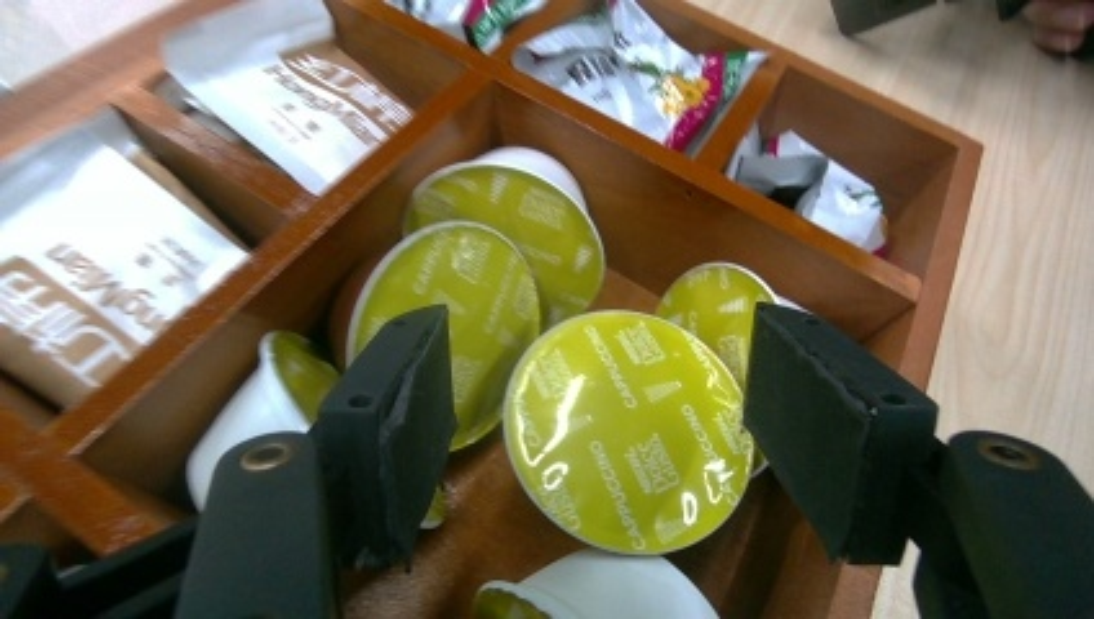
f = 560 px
Question: Can the hand, opened 4.1 cm, get around the yellow-green foil lid marked cappuccino at <628, 442>? Reply YES or NO.
Answer: NO

Question: How much distance separates the camera from the wooden box?
Answer: 9.4 cm

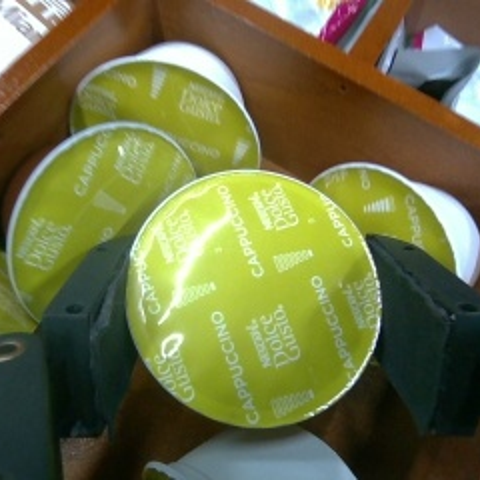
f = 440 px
Question: How much distance separates the camera from the yellow-green foil lid marked cappuccino at <93, 191>?
Answer: 9.4 cm

